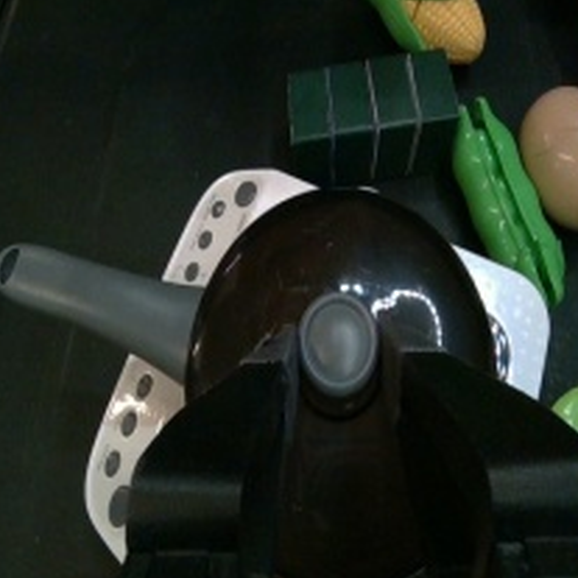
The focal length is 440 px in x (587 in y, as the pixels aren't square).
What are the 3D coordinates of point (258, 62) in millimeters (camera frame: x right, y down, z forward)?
(-20, -113, 293)

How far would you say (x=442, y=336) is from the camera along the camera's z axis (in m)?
0.14

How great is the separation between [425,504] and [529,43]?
0.26 metres

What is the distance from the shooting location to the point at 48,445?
8.84 inches

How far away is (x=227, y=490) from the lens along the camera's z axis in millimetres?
73

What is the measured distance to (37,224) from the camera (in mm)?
267

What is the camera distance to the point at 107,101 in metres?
0.29

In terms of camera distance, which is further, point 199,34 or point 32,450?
point 199,34

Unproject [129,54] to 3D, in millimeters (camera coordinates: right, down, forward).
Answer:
(-111, -123, 308)

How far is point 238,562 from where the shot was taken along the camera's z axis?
0.238ft

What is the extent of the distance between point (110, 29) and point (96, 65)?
1.05 inches

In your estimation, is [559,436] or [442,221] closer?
[559,436]

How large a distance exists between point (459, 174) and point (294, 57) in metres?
0.12

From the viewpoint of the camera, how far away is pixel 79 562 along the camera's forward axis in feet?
0.68

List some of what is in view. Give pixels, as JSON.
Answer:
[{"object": "knob", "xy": [336, 350]}, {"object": "pot lid", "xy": [336, 311]}]

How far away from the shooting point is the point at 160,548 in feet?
0.23

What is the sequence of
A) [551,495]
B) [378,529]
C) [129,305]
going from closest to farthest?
1. [551,495]
2. [378,529]
3. [129,305]

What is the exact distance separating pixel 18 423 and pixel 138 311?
10.6cm
